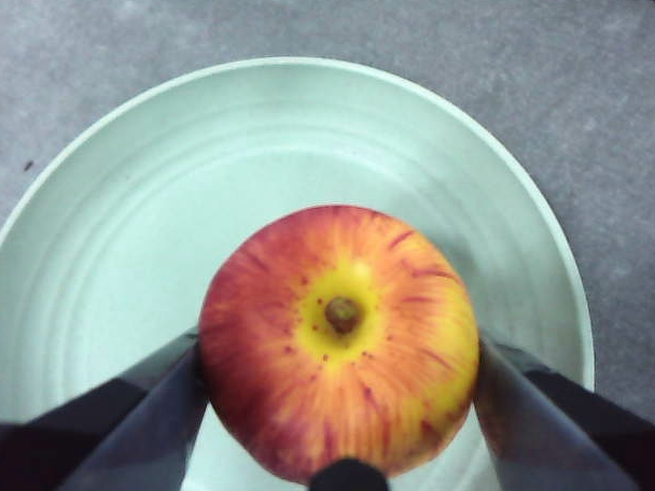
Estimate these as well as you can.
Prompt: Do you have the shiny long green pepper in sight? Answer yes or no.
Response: no

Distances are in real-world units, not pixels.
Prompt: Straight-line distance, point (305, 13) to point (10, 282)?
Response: 0.162 m

